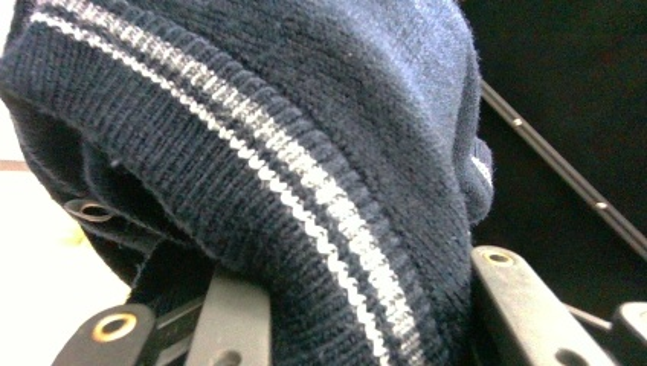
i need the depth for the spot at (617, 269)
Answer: 1.093 meters, roughly.
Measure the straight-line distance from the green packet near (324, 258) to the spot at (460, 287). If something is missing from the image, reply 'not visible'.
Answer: not visible
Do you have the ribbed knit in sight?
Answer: Yes
